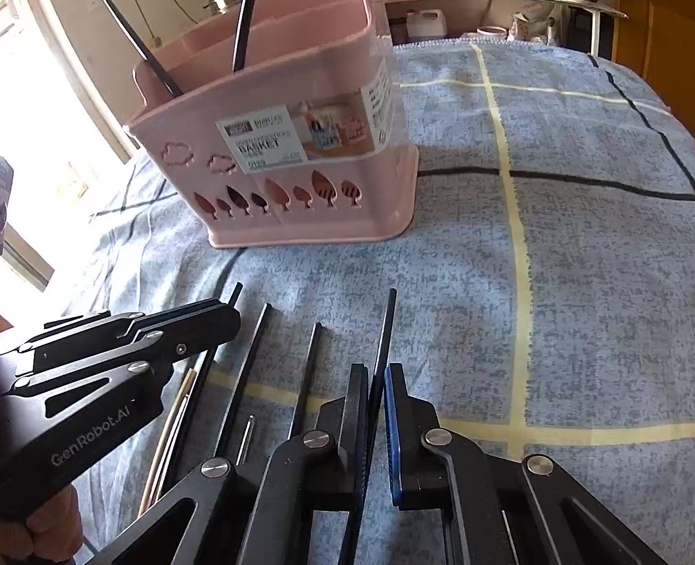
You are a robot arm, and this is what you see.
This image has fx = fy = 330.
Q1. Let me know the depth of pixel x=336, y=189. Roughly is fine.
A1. Somewhere near 6 inches.

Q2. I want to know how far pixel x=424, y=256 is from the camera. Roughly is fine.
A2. The camera is 6 inches from pixel x=424, y=256.

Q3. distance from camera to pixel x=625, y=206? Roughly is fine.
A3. It's about 6 inches away.

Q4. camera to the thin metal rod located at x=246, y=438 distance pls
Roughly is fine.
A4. Somewhere near 5 inches.

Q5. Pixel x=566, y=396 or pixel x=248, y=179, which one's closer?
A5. Looks like pixel x=566, y=396.

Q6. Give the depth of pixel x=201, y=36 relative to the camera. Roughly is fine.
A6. I'd say 7 inches.

